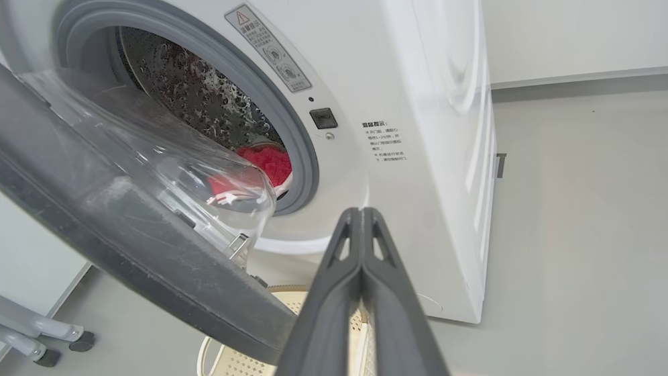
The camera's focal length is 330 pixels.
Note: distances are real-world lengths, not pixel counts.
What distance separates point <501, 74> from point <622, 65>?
24.5 cm.
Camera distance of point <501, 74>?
83.1 cm.
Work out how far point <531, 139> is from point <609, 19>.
27.4 cm.
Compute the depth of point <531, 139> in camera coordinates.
79.5 cm.
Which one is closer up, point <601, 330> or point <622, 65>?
Point <601, 330>.
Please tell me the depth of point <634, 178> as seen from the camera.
61.4 cm.
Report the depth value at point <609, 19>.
64.4 cm.
